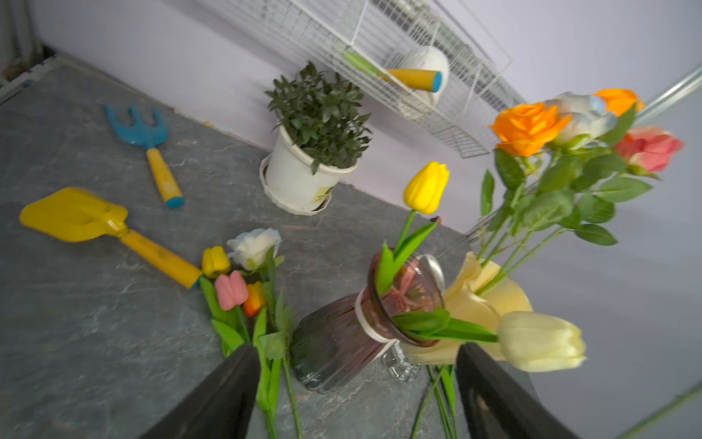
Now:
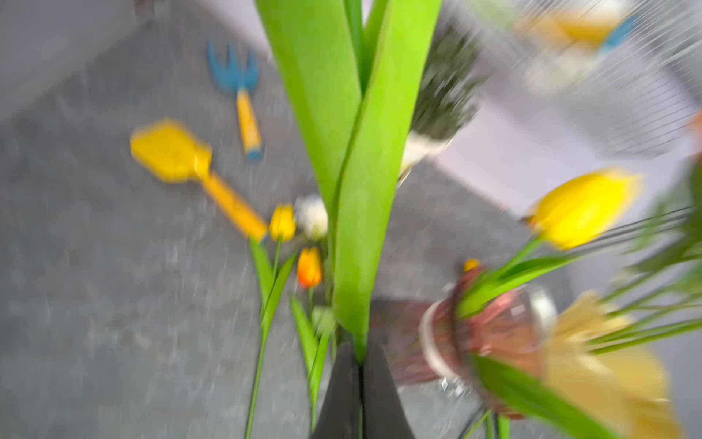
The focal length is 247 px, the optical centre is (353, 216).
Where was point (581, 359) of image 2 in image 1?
[469, 297]
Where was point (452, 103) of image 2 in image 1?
[349, 137]
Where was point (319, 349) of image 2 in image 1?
[273, 374]
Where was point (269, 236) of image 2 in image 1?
[202, 278]
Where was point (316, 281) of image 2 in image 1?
[261, 310]
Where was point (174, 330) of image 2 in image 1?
[105, 401]
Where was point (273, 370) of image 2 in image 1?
hidden
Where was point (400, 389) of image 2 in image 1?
[358, 387]
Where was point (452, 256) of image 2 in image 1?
hidden
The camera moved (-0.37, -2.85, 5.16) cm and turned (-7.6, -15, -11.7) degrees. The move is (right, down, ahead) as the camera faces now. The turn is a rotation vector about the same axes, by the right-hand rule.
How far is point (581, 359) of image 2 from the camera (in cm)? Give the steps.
Same point in image 1: (469, 297)
Lens distortion: small, but non-square pixels can throw off triangulation
Depth ~ 21.8 cm
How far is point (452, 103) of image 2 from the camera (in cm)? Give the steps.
Same point in image 1: (349, 137)
Lens distortion: small, but non-square pixels can throw off triangulation
Depth ~ 35.7 cm
